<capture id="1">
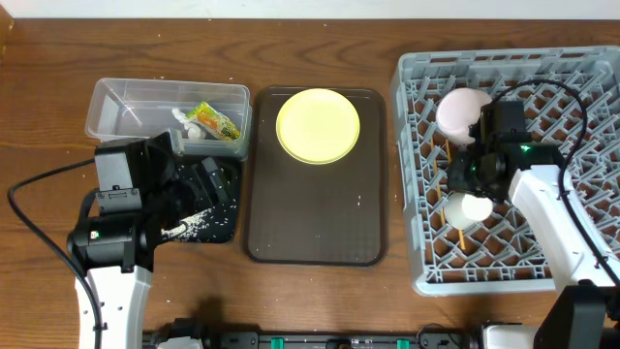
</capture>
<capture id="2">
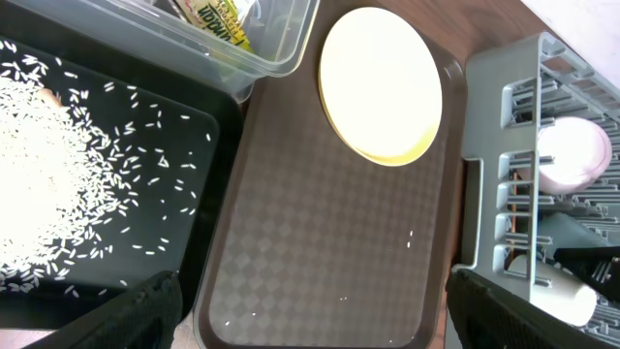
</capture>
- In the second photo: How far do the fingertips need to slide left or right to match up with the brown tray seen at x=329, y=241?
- 0.018m to the right
